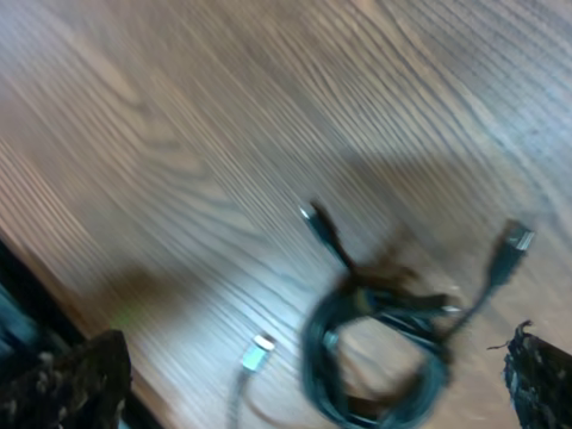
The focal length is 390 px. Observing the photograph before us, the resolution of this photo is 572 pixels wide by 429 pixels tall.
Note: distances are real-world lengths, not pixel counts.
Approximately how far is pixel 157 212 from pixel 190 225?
3.0cm

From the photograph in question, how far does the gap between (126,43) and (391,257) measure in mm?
245

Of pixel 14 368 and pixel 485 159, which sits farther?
pixel 14 368

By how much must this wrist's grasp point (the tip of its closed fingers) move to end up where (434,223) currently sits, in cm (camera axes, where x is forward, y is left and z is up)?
(14.6, -8.7, 2.8)

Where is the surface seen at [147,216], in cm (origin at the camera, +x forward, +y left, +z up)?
(31.9, 11.0, -0.1)

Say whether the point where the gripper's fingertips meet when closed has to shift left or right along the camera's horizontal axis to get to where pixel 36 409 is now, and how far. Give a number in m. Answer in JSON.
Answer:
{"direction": "left", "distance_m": 0.050}

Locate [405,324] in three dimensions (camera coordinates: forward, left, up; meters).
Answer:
(0.259, -0.082, -0.076)

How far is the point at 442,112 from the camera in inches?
8.88

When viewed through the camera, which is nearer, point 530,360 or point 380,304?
point 530,360

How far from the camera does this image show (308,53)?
247 mm

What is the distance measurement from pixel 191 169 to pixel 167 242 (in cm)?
6.4

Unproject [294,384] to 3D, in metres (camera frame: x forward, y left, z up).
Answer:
(0.304, -0.007, -0.133)

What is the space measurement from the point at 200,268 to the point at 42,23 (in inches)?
8.92

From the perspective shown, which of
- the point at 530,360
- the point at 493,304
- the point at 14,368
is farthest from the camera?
the point at 14,368

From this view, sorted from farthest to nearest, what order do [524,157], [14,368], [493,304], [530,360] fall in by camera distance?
1. [14,368]
2. [493,304]
3. [524,157]
4. [530,360]

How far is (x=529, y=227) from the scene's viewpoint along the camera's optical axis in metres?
0.221

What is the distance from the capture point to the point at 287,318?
293mm

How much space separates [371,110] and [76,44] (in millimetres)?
233

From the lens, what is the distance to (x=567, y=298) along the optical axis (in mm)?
221

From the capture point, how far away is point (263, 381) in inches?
12.36

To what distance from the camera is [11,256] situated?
35.6cm

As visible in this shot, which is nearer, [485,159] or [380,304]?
[485,159]

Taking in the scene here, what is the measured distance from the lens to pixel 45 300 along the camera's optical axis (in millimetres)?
352

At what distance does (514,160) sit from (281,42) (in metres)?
0.162

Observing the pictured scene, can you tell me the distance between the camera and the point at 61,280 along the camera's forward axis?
36.9 centimetres

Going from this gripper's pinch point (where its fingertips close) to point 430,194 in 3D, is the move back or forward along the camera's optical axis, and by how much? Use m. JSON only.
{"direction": "forward", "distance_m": 0.143}

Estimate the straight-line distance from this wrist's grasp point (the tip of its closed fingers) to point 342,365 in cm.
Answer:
20.9
